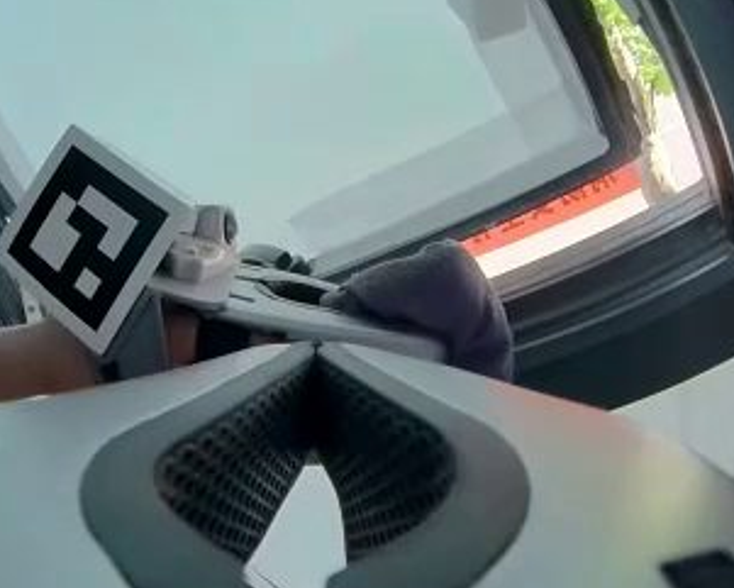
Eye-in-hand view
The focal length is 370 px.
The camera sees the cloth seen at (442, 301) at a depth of 0.170 m.
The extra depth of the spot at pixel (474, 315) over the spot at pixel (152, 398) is 0.095 m.
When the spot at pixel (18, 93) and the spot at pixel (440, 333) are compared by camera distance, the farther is the spot at pixel (18, 93).
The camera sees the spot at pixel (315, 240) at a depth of 0.427 m.
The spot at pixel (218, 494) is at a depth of 0.082 m.
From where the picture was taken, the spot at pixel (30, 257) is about 0.109 m away.
